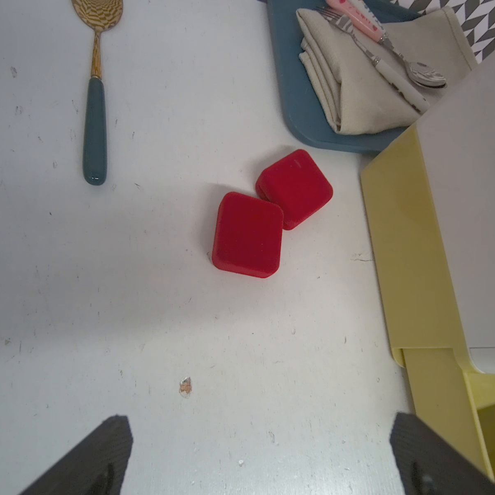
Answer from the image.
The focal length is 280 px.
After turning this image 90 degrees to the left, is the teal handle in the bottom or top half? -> bottom
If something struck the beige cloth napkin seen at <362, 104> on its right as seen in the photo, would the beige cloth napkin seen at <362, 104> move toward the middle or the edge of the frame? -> the middle
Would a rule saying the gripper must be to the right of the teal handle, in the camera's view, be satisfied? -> yes
